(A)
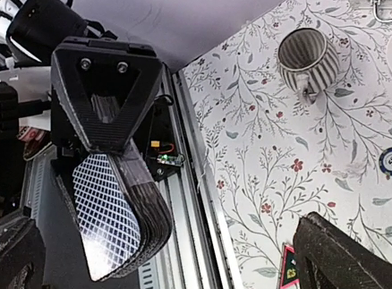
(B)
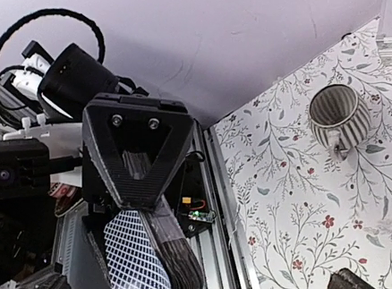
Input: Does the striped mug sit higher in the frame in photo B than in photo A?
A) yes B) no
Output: B) no
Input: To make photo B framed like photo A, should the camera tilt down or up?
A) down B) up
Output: A) down
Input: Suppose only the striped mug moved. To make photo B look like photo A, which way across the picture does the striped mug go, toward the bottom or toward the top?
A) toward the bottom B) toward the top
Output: B) toward the top
